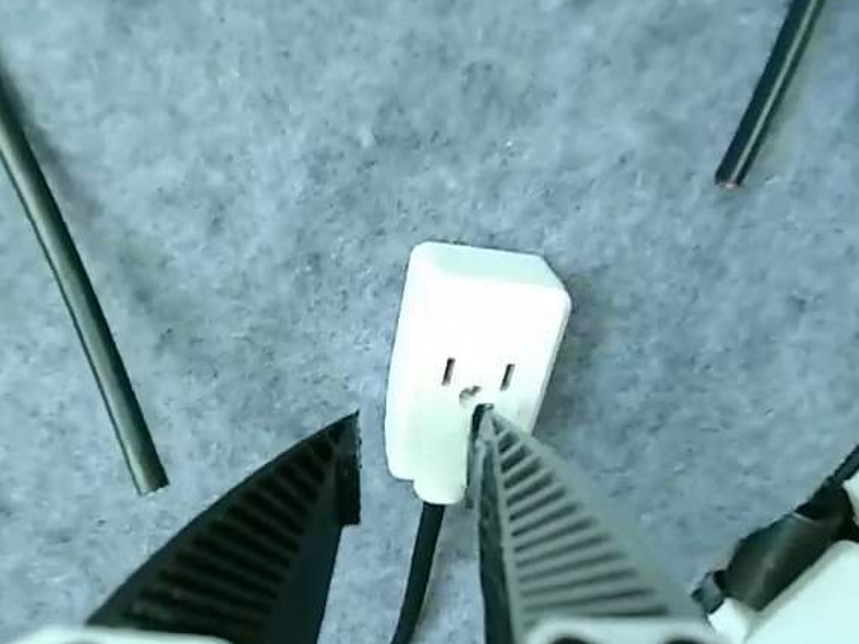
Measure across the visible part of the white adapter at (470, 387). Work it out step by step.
Physical size: about 5.4 cm
Endpoints: (449, 503), (496, 250)
Apparent size = sqrt((496 - 449)^2 + (503 - 250)^2) = 257 px
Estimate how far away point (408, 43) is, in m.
0.123
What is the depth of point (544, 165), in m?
0.135
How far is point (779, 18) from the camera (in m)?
0.125
